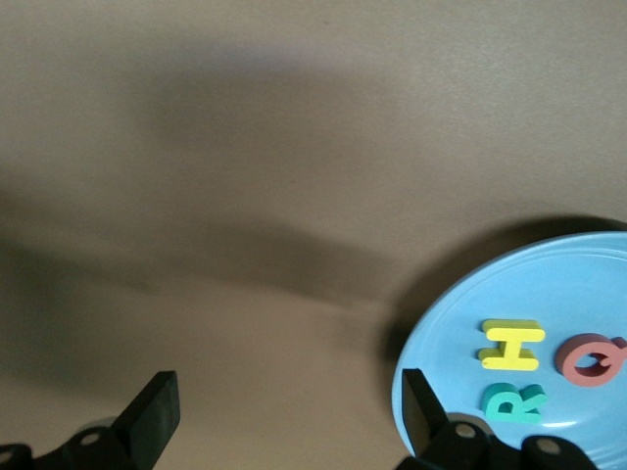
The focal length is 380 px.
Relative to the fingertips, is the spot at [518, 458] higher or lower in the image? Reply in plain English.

The spot at [518, 458] is lower in the image.

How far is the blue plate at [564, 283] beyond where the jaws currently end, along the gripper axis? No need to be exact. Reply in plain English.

The remaining forward travel before the fingers are even with the blue plate is 42 mm.

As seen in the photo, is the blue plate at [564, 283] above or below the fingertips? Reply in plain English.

In the photo, the blue plate at [564, 283] is above the fingertips.

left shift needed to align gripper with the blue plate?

no

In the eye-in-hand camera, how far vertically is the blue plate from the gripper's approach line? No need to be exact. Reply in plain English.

In the end effector frame, the vertical misalignment between the approach axis and the blue plate is 30 mm up.

